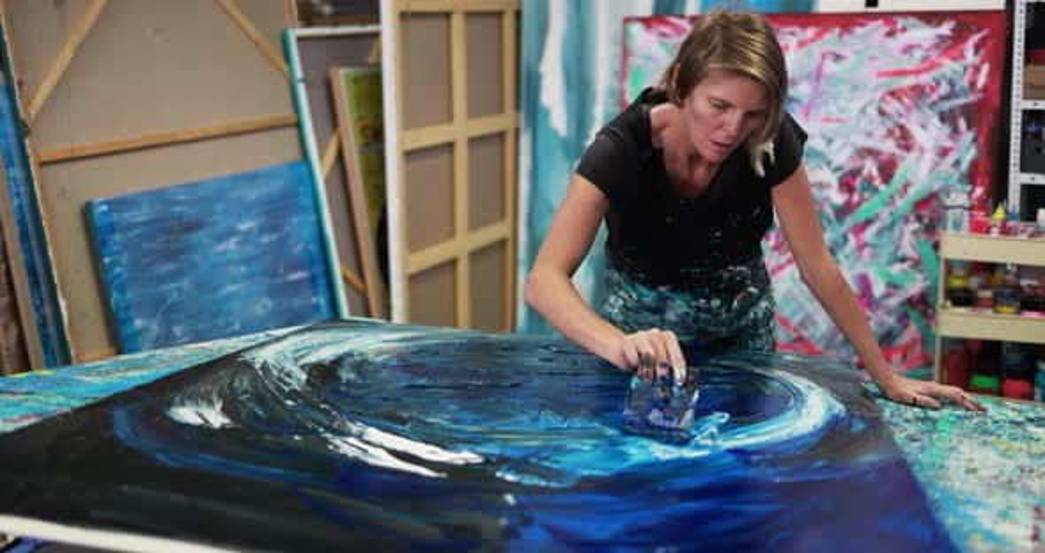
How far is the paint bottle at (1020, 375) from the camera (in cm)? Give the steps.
Edge pixels: (1018, 343), (1018, 399)
Actual size ≈ 19.4 cm
Apparent size = 399 − 343 = 56 px
Focal length ≈ 960 px
Distance from the camera = focal length × actual size ÷ apparent size = 960 × 19.4 ÷ 56 = 332.6 cm
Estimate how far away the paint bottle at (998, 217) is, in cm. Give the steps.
Edge pixels: (1001, 203), (995, 235)
Actual size ≈ 11.1 cm
Apparent size = √((1001 − 995)² + (235 − 203)²) = 33 px
Distance from the camera = focal length × actual size ÷ apparent size = 960 × 11.1 ÷ 33 = 322.9 cm
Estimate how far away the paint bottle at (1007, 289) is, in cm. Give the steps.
Edge pixels: (1008, 263), (1006, 314)
Actual size ≈ 16.7 cm
Apparent size = √((1008 − 1006)² + (314 − 263)²) = 51 px
Distance from the camera = focal length × actual size ÷ apparent size = 960 × 16.7 ÷ 51 = 314.4 cm
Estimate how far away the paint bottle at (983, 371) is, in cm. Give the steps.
Edge pixels: (989, 341), (983, 394)
Actual size ≈ 19.1 cm
Apparent size = √((989 − 983)² + (394 − 341)²) = 53 px
Distance from the camera = focal length × actual size ÷ apparent size = 960 × 19.1 ÷ 53 = 346.0 cm
